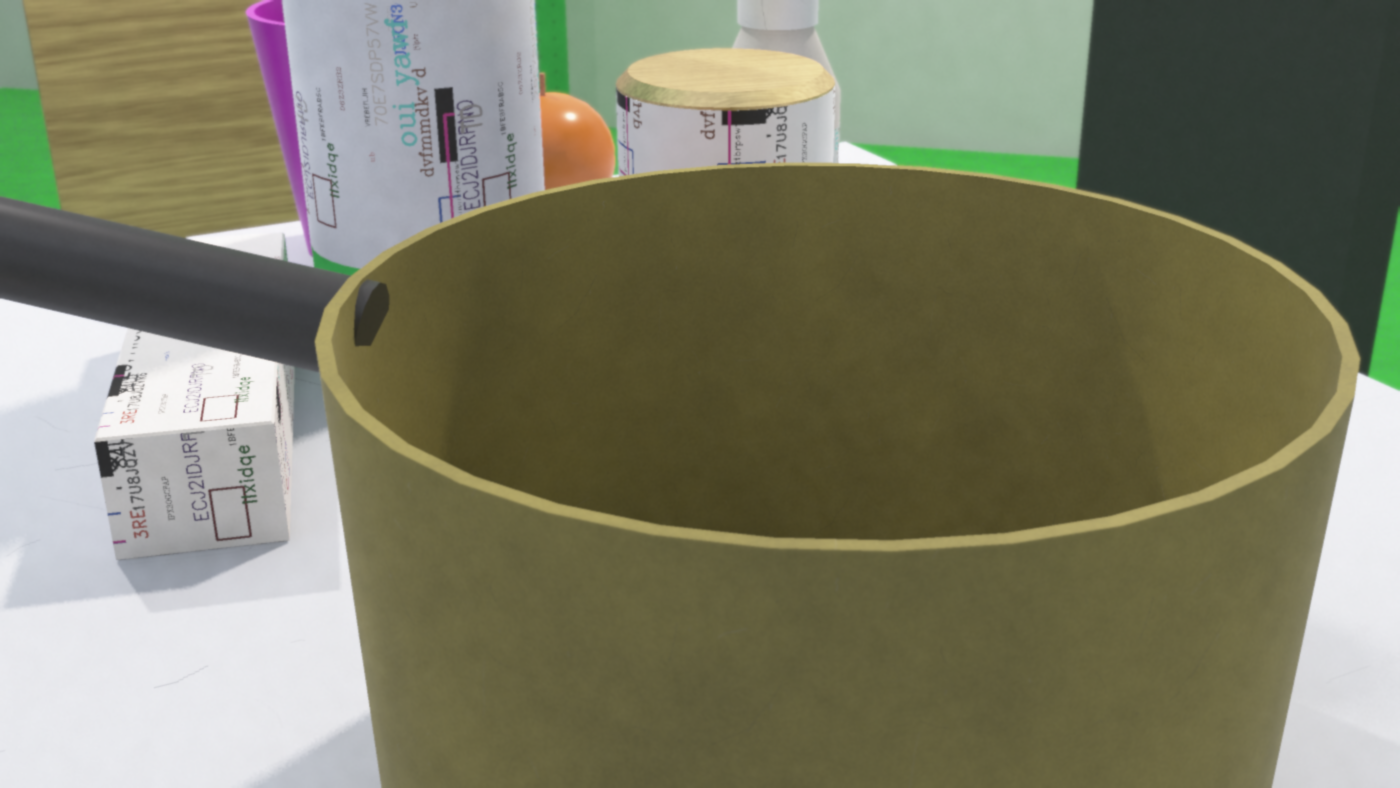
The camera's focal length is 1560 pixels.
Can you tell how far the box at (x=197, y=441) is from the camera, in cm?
43.8
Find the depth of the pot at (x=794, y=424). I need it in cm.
42.9
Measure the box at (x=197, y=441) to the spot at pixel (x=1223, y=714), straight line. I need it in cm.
29.2
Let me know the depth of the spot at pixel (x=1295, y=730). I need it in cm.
37.1
